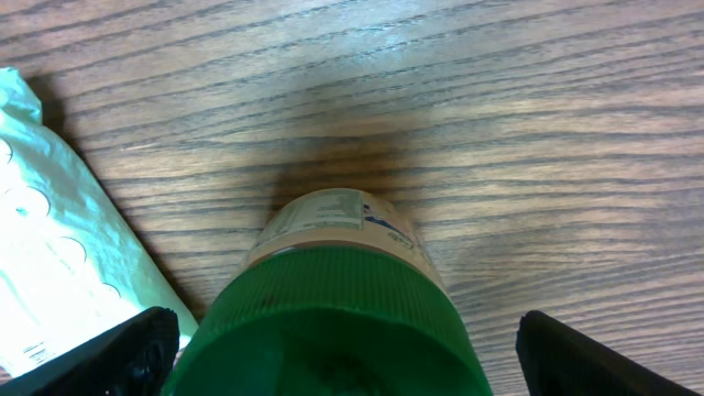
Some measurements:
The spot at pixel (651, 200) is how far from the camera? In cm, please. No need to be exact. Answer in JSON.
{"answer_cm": 14}
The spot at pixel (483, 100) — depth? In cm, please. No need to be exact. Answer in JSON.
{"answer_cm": 13}
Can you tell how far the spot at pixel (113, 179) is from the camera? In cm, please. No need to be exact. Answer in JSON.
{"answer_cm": 14}
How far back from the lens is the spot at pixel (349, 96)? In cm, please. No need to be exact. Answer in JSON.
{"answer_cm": 13}
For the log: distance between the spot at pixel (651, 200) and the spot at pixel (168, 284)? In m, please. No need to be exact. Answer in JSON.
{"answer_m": 0.20}
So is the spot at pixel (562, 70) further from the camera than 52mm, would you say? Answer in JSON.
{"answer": true}
